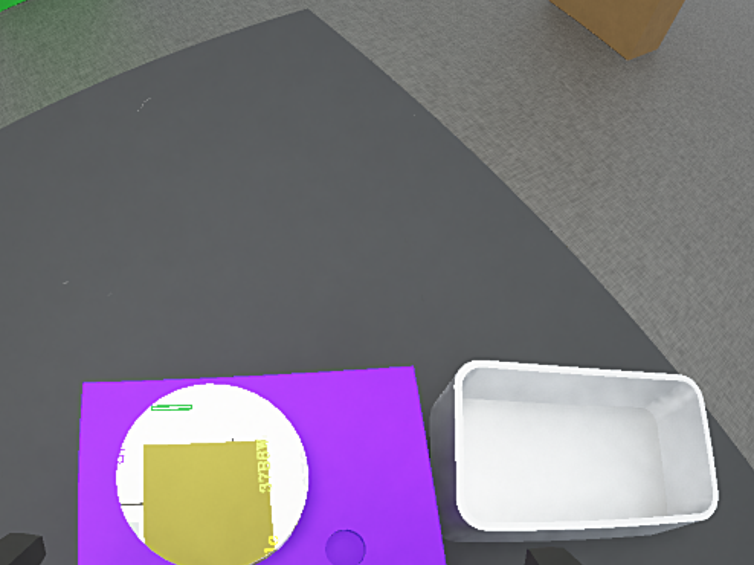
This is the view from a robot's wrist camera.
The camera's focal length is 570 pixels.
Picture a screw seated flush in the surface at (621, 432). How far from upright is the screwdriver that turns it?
0°
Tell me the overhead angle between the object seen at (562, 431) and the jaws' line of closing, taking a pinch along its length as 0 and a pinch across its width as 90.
3°
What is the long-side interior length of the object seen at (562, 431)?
11 cm
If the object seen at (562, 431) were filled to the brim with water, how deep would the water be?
3 cm
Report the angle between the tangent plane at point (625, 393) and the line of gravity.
0°
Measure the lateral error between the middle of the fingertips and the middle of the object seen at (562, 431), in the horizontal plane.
13 cm
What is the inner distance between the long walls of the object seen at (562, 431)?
6 cm
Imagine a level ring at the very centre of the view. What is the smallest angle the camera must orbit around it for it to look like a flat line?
57°
